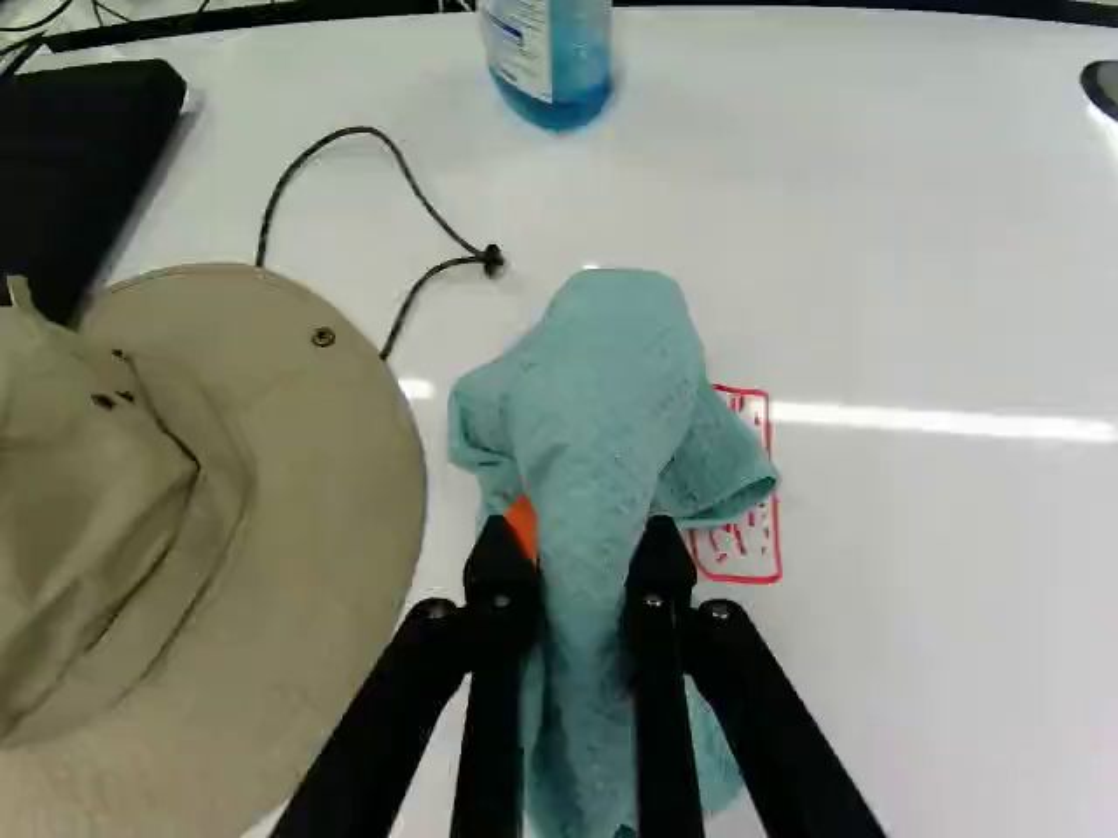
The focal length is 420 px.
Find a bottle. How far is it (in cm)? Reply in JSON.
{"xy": [556, 72], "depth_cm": 26.3}
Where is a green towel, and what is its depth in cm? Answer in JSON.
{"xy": [603, 402], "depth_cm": 12.4}
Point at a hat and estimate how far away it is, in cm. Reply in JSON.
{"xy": [324, 473], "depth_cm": 21.3}
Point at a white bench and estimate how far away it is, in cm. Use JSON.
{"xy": [926, 262], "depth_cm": 24.8}
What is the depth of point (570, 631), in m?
0.109
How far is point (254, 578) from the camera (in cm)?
18.8
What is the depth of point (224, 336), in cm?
24.6
